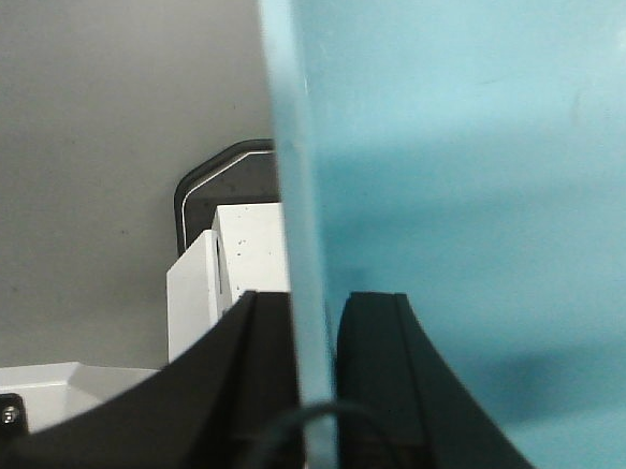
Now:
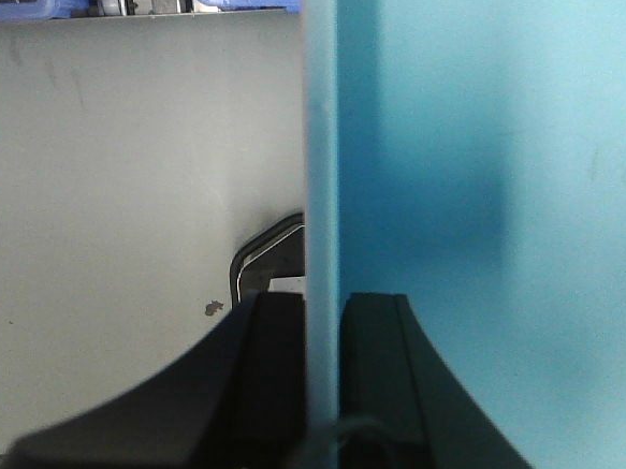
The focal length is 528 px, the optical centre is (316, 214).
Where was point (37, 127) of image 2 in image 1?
out of view
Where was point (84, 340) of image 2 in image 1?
[3, 262]
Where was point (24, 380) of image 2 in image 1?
out of view
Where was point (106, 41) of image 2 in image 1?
out of view
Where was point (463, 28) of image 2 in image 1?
out of view
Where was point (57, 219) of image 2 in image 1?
out of view
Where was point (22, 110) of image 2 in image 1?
out of view
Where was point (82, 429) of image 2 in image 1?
on the gripper
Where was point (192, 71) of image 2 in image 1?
out of view
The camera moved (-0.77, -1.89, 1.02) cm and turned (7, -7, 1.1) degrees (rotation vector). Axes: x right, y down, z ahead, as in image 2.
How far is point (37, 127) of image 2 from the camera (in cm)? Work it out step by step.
In image 1: out of view, so can't triangulate
Depth ≈ 97.4 cm
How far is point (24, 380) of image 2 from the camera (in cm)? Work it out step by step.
In image 1: out of view, so can't triangulate
Depth ≈ 104.5 cm
